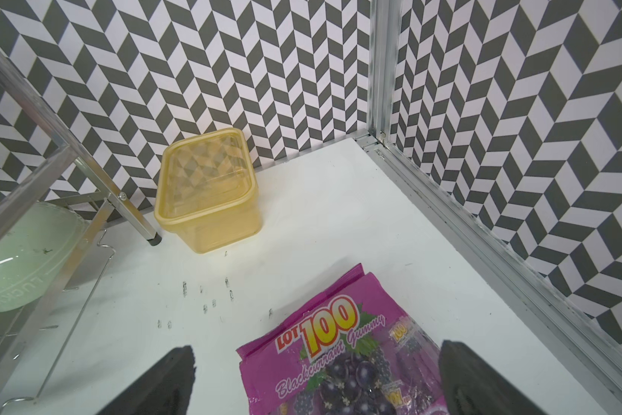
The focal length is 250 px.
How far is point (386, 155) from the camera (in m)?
0.436
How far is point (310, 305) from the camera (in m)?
0.216
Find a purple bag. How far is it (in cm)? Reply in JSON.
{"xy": [344, 366], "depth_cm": 17.7}
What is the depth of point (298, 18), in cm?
34.6
